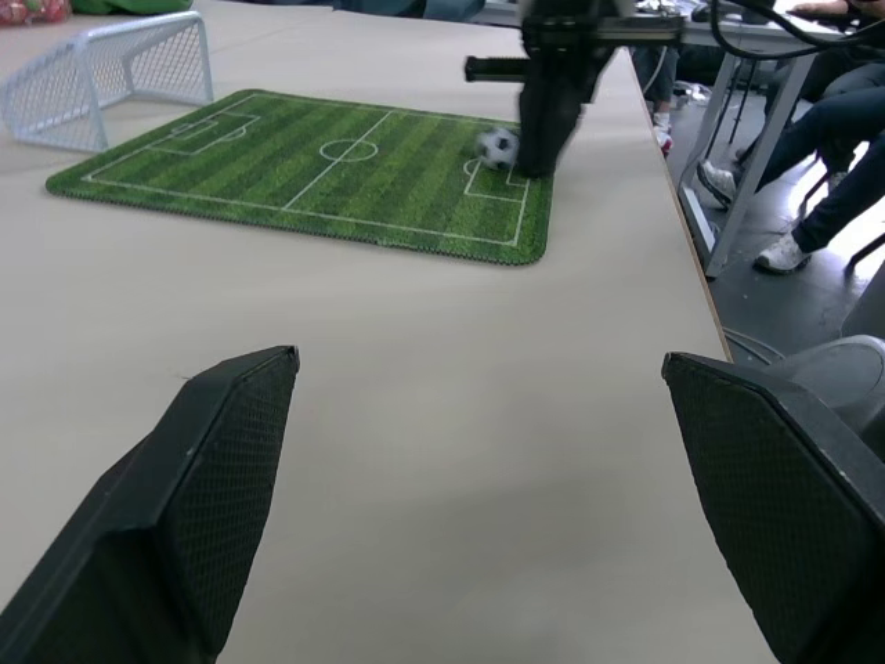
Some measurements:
Operator: To pick up the soccer ball, how wide is it across, in cm?
Robot: Approximately 2.3 cm.
Operator: what is distance of the soccer ball to the camera
Answer in cm.
Robot: Around 29.5 cm.
